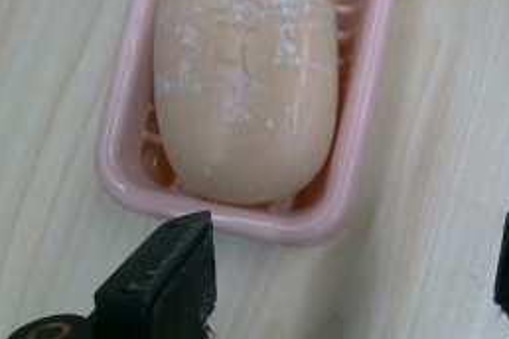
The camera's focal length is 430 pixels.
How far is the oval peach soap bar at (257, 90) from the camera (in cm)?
13.0
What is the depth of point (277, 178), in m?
0.128
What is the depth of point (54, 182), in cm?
17.2
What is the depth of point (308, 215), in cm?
13.2
